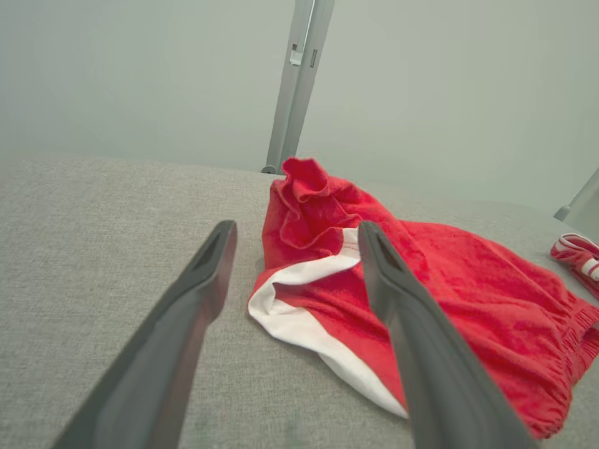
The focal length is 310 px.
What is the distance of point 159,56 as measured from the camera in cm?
54.5

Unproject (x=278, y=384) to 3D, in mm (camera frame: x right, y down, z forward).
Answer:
(-13, 96, 183)

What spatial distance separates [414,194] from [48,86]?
0.693 metres

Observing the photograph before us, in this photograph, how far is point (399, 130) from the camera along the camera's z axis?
2.457ft

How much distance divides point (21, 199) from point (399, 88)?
0.705 m

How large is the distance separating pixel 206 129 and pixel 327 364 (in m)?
0.579

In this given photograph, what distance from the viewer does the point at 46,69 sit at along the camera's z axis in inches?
20.29

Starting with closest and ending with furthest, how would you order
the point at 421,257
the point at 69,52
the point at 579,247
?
the point at 421,257 → the point at 579,247 → the point at 69,52

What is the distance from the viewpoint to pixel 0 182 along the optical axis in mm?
265

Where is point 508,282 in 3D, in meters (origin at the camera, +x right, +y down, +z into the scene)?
(0.178, 0.050, 0.263)

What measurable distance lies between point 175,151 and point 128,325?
551mm

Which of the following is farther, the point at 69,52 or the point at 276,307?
the point at 69,52

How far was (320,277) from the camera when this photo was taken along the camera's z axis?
210 mm

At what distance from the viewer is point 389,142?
0.765m

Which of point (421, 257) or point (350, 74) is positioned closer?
point (421, 257)

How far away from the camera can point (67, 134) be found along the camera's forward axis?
0.590 meters

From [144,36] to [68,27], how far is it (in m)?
0.128

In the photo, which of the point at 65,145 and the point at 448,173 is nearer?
the point at 65,145

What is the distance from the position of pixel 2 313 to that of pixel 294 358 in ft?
0.596

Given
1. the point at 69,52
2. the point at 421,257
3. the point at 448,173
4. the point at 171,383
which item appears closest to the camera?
the point at 171,383

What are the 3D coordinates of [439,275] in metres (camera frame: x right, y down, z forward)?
(0.119, 0.043, 0.264)

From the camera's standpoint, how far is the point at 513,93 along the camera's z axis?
29.39 inches

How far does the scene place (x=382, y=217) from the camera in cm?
25.0
